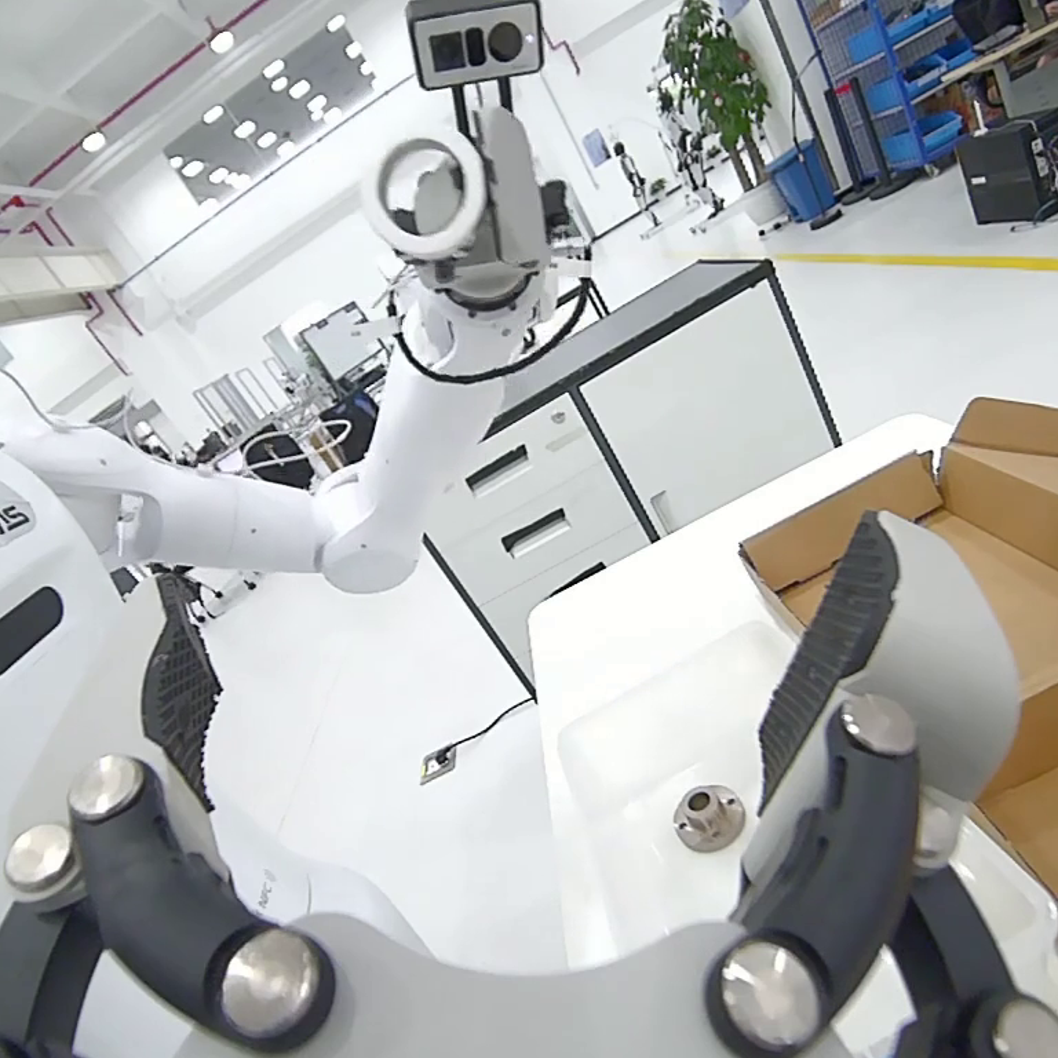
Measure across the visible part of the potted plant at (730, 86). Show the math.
Actual span ≈ 44.0 cm
Edges: (695, 110), (755, 71)
Span in pixels = √((755 − 695)² + (110 − 71)²) = 72 px
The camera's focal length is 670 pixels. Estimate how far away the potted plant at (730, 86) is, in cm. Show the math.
Depth = focal length × actual span ÷ span in pixels = 670 × 44.0 ÷ 72 = 409.4 cm
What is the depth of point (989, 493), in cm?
60.0
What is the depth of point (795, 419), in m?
1.130
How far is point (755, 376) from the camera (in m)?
1.095
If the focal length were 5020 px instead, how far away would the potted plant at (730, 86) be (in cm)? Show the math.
Depth = focal length × actual span ÷ span in pixels = 5020 × 44.0 ÷ 72 = 3067.8 cm
